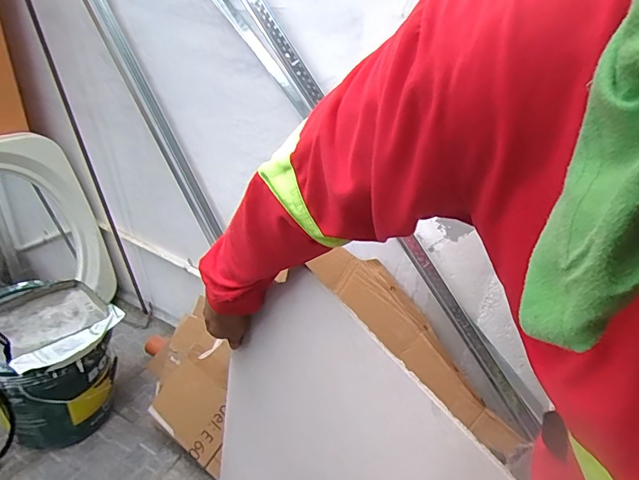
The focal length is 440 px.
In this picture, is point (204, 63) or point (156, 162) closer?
point (204, 63)

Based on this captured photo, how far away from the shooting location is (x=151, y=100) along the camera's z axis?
1.18 m

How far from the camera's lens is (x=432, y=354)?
37.40 inches

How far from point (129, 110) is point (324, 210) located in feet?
3.62

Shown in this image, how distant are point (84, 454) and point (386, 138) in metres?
1.36

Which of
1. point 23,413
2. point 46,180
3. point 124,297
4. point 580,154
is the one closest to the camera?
point 580,154

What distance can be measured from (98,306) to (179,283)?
339mm

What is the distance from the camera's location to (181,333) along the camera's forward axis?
123.8 centimetres

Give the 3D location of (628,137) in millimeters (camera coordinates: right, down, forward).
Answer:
(100, -33, 136)

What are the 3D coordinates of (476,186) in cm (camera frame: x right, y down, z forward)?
(8.3, -2.8, 22.7)

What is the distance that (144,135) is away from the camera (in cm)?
129.0

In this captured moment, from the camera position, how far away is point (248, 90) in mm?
1036

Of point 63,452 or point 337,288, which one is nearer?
point 337,288

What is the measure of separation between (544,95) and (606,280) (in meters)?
0.08

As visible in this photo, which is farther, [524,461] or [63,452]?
[63,452]

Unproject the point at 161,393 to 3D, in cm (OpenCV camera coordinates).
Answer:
(-41.2, 40.6, 120.3)

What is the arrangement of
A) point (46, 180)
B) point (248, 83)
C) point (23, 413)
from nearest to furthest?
point (248, 83) < point (23, 413) < point (46, 180)

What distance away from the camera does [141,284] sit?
1697 mm

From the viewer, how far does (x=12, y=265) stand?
2130mm

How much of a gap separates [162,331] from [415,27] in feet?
5.30

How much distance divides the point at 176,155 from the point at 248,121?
0.834 ft

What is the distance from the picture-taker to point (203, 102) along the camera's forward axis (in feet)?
3.59

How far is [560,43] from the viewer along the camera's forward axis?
159mm
